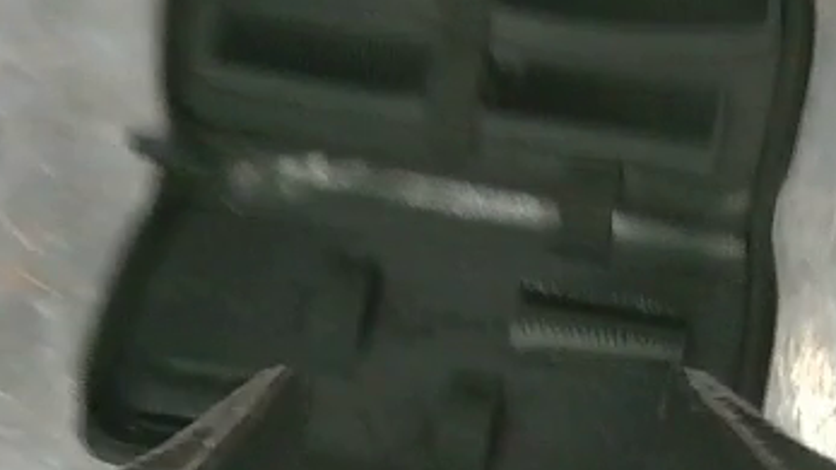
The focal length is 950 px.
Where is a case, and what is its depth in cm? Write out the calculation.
Position in the image: (471, 153)
Endpoints: (158, 132), (771, 253)
Size in the image = √((771 − 158)² + (253 − 132)²) = 625 px
Actual size ≈ 21.9 cm
Depth = focal length × actual size / size in the image = 950 × 21.9 / 625 = 33.3 cm
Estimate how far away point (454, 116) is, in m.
0.319
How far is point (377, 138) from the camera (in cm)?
32.4
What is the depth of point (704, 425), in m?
0.125
